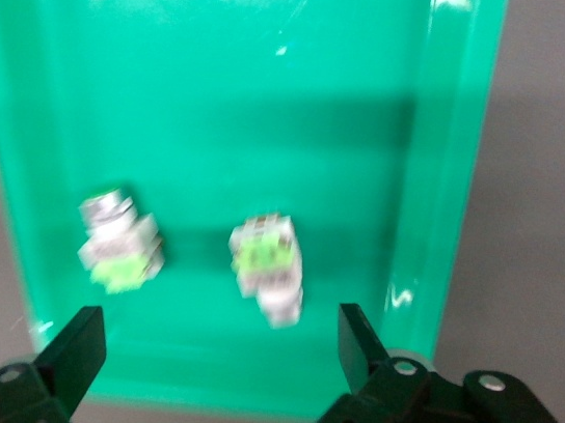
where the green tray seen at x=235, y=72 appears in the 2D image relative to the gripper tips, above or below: Above.
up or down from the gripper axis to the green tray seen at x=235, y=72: Up.
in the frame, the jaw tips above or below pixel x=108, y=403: Above.
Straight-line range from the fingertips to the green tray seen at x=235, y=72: 5.5 inches.
